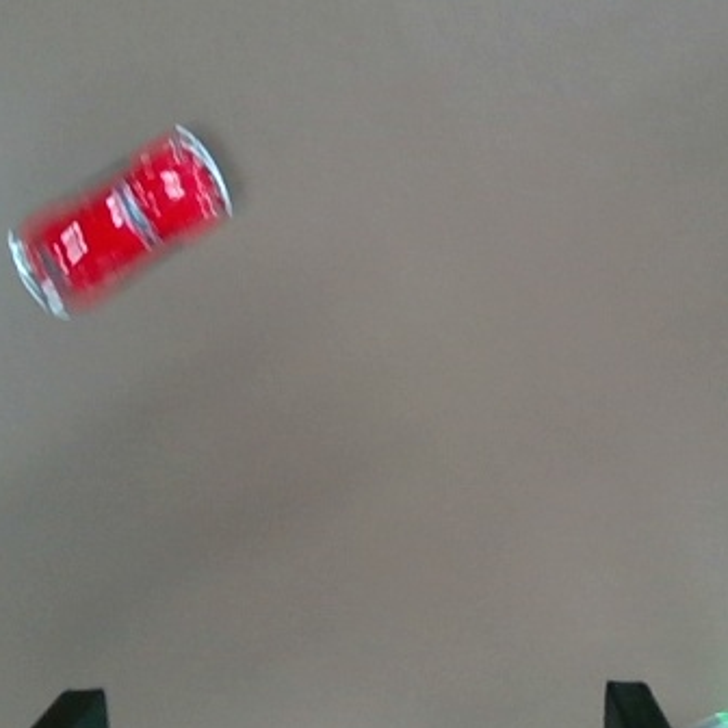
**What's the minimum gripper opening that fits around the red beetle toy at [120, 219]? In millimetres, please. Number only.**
44

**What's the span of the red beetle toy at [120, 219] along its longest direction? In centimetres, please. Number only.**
12.2

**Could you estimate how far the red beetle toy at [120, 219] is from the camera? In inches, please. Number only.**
17.3

